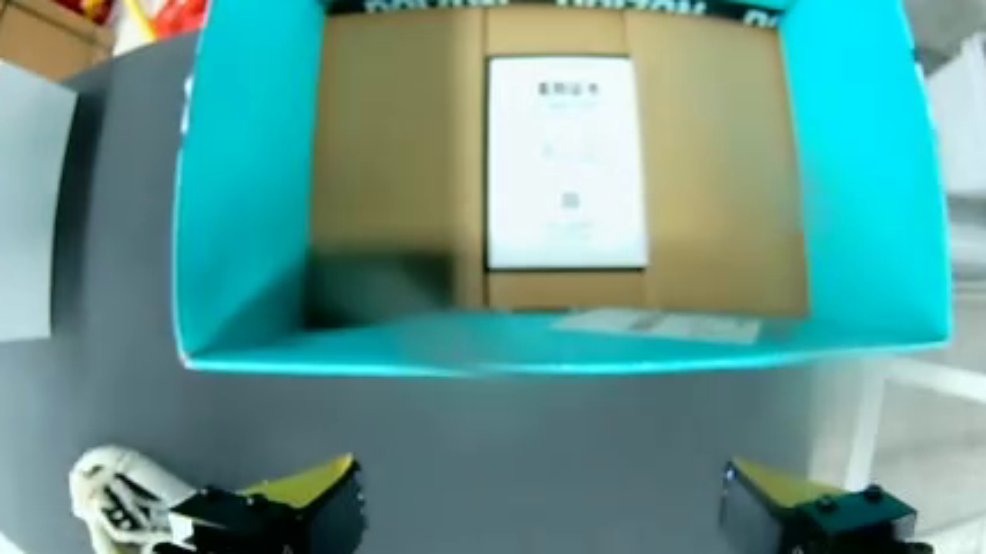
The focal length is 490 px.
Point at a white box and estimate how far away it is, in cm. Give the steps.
Pixel: (569, 206)
Endpoints: (488, 162), (640, 162)
Apparent span = 640 - 488 = 152 px
Physical span ≈ 11.2 cm
Distance from the camera = focal length * physical span / apparent span = 490 * 11.2 / 152 = 36.1 cm
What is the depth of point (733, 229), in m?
0.347
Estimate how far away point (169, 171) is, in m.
0.344
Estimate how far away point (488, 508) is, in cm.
35.0
